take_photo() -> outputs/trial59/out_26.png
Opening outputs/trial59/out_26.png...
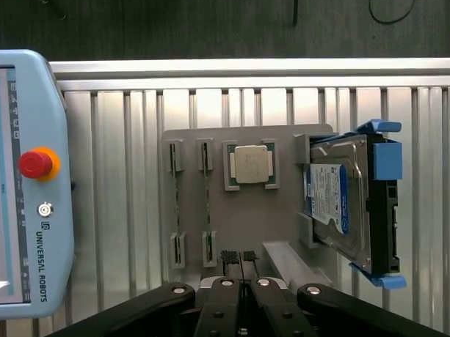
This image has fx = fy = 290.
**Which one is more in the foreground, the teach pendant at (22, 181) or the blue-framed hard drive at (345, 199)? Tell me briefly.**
It's the blue-framed hard drive.

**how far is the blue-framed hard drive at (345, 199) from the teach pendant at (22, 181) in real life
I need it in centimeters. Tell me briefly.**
33.1 centimetres or so.

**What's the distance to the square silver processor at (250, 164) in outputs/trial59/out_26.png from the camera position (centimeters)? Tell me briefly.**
It's 33.4 centimetres away.

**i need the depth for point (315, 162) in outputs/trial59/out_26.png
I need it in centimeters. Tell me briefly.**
Around 30.1 centimetres.

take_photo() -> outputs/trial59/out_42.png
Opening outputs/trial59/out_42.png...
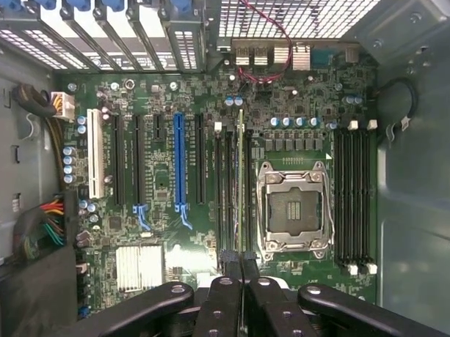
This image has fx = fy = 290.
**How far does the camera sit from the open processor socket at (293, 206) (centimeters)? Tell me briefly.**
It's about 29.9 centimetres away.

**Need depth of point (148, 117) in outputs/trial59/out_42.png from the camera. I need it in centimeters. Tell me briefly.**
Around 29.1 centimetres.

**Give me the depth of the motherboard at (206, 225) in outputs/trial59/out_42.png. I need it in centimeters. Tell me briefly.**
Its depth is about 29.7 centimetres.

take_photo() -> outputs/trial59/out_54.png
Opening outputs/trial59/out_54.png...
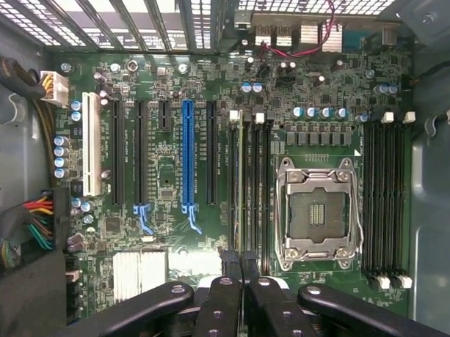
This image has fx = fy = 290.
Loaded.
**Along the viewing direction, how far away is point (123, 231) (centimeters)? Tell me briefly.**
Approximately 25.5 centimetres.

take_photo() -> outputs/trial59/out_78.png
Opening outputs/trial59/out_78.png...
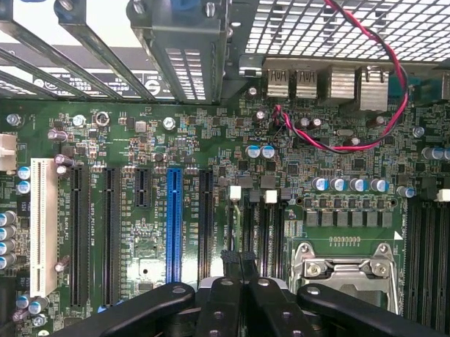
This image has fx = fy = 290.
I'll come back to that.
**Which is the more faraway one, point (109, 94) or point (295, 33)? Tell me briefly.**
That would be point (109, 94).

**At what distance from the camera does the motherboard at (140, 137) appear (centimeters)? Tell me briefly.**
Close to 19.1 centimetres.

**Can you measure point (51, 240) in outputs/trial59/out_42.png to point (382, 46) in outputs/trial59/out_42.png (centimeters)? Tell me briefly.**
Estimated: 33.0 centimetres.

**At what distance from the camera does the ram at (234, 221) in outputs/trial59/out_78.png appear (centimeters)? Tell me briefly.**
About 19.3 centimetres from the camera.

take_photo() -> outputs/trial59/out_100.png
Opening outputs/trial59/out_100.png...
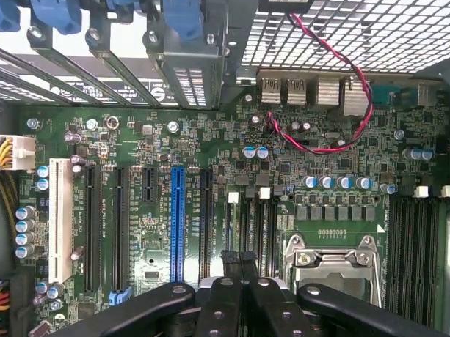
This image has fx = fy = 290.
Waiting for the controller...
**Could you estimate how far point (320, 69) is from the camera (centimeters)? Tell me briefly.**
Close to 17.9 centimetres.

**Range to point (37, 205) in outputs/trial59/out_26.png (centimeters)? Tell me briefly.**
About 31.6 centimetres.

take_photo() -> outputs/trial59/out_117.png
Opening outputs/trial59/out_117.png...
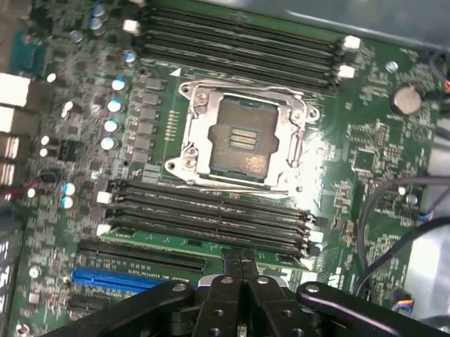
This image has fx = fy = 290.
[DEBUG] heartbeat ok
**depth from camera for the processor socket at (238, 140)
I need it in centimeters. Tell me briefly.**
The depth is 20.7 centimetres.

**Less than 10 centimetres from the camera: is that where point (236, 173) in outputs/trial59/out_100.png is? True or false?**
false

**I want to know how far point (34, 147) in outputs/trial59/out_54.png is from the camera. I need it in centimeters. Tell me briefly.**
Estimated at 23.1 centimetres.

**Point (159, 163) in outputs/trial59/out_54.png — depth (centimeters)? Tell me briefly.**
I'd say 25.5 centimetres.

